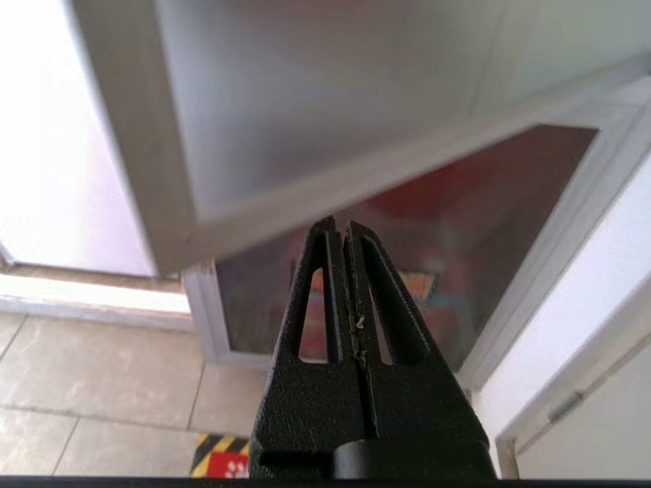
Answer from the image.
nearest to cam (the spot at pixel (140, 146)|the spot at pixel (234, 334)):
the spot at pixel (140, 146)
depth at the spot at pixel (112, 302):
50.6 in
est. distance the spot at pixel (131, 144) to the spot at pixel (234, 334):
34.0 in
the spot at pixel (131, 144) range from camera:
8.2 in
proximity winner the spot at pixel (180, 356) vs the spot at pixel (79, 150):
the spot at pixel (79, 150)
